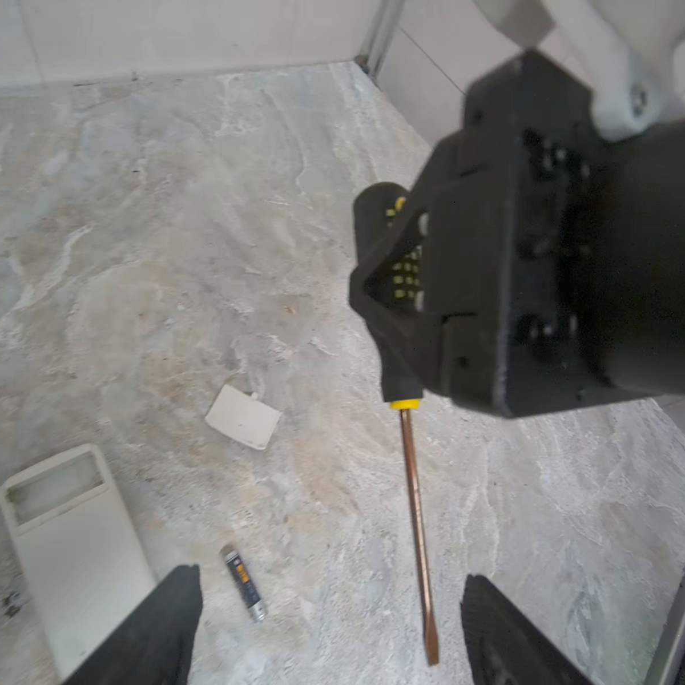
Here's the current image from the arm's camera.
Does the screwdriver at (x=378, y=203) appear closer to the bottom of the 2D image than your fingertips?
no
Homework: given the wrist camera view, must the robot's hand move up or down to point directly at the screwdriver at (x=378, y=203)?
up
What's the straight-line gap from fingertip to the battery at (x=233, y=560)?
178 millimetres
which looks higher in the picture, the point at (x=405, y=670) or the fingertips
the fingertips
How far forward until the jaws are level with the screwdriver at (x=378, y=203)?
120 millimetres
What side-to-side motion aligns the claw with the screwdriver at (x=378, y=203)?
right by 23 millimetres
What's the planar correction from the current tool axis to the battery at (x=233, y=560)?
left by 60 millimetres and down by 128 millimetres
